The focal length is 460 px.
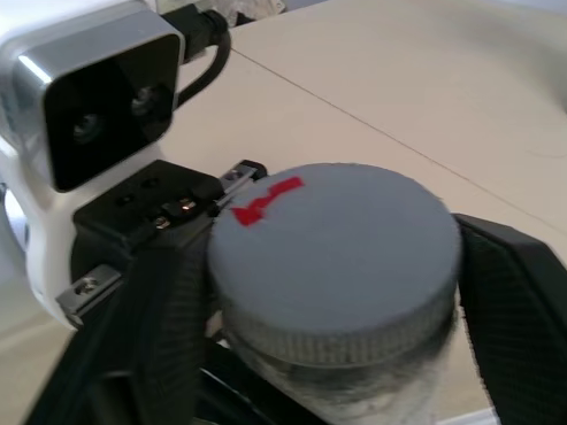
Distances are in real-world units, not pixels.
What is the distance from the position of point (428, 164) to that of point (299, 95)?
176 mm

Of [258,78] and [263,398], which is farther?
[258,78]

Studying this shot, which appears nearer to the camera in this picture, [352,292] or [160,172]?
[352,292]

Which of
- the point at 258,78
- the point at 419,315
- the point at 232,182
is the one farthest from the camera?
the point at 258,78

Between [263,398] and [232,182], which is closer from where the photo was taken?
[263,398]

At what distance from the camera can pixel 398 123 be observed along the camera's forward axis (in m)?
0.42

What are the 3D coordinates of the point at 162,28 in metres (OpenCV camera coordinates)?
(-0.030, -0.046, 0.111)

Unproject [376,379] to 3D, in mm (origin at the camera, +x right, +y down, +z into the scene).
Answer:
(17, 30, 81)

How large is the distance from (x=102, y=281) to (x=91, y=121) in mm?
45

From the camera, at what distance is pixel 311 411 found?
0.09 metres

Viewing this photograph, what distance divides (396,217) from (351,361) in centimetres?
3.0

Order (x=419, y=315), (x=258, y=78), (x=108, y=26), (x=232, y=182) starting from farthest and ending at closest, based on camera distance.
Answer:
(x=258, y=78)
(x=232, y=182)
(x=108, y=26)
(x=419, y=315)

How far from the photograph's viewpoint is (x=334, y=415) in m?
0.09

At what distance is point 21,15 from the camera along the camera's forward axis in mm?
95

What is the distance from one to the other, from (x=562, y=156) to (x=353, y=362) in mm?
356

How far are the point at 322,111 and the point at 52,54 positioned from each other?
1.222 feet

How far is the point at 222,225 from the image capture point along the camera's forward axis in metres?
0.09

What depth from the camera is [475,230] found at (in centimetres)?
8.6

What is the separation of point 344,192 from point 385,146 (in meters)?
0.31

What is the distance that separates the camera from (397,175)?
0.10 m

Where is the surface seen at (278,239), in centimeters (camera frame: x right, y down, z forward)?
(-0.1, 0.5, 8.8)

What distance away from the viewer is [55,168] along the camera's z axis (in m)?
0.11

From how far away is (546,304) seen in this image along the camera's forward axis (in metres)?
0.06
